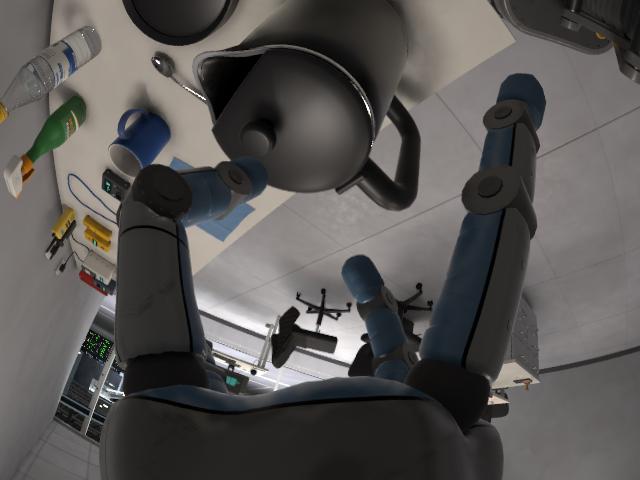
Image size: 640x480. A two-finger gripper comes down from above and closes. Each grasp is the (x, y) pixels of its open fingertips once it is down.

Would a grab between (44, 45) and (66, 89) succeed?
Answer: No

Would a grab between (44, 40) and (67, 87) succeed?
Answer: No

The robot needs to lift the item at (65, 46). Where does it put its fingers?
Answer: [[31, 51], [55, 94]]

